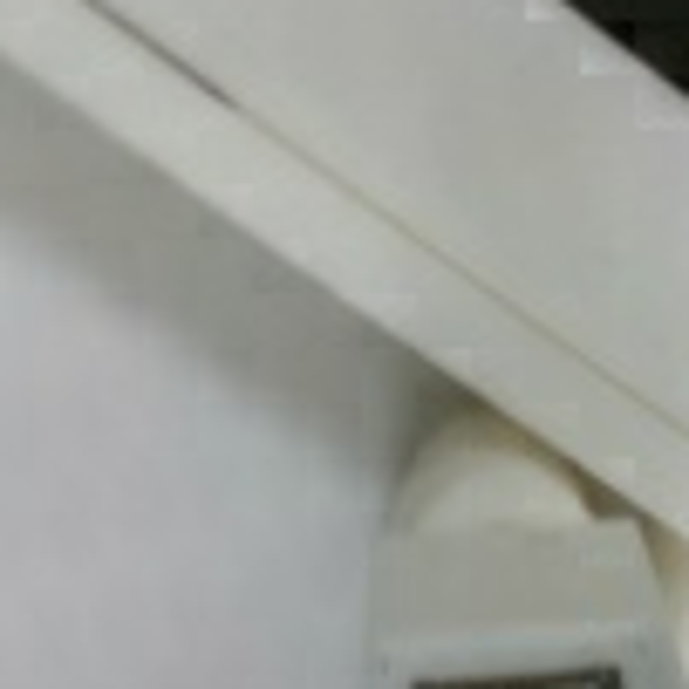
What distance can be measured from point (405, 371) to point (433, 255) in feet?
0.09

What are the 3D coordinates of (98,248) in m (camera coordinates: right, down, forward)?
(-0.033, -0.007, 0.154)

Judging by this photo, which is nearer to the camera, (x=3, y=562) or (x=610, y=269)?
(x=610, y=269)

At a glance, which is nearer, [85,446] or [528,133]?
[528,133]

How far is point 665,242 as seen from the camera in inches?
4.89

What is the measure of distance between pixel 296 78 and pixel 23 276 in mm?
50

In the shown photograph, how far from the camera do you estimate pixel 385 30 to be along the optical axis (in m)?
0.12

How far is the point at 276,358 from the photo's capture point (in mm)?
153

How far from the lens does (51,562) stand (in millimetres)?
158

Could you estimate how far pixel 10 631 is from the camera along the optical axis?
0.16 m

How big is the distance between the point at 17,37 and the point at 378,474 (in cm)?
5.6

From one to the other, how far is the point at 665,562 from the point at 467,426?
3.0 centimetres

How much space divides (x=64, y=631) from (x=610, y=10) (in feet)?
0.30

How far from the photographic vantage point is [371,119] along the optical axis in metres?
0.12

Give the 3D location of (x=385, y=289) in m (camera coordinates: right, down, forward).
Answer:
(0.005, -0.004, 0.126)

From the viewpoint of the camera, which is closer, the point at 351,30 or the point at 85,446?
the point at 351,30

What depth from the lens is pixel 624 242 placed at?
124 mm

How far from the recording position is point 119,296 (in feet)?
0.51

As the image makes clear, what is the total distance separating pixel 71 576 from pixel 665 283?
8.6cm

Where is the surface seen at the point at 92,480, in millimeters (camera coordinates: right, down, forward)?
(-35, 11, 156)

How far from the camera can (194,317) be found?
0.15 metres
